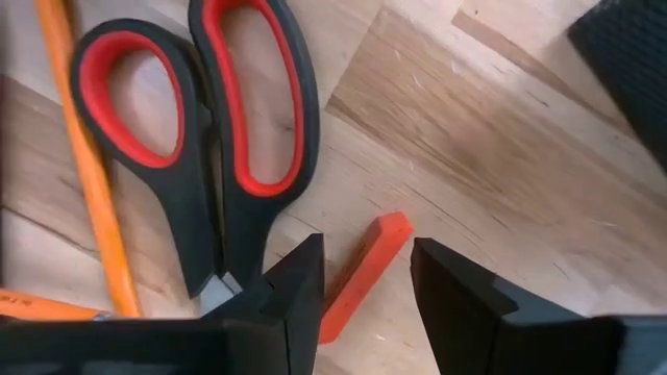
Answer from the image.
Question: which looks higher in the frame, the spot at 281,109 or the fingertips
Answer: The spot at 281,109 is higher in the frame.

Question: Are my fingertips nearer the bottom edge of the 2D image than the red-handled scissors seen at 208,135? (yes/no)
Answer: Yes.

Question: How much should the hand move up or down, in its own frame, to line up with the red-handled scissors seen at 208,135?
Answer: Move the gripper 3.3 centimetres up.

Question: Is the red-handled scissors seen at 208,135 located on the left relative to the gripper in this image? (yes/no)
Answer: yes

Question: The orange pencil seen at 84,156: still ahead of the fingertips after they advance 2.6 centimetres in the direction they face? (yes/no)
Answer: no

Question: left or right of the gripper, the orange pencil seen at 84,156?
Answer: Confirmed: left.

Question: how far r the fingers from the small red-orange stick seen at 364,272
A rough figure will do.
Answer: 1 centimetre.

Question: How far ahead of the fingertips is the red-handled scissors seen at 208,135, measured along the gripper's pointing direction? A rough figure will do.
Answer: 1 centimetre forward.

